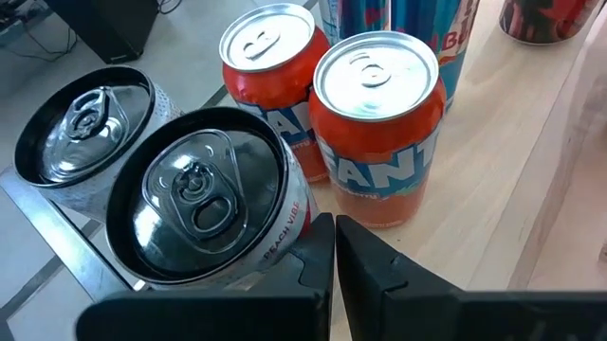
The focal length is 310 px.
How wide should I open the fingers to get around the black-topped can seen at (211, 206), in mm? 62 mm
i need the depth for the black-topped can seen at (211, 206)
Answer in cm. 9.6 cm
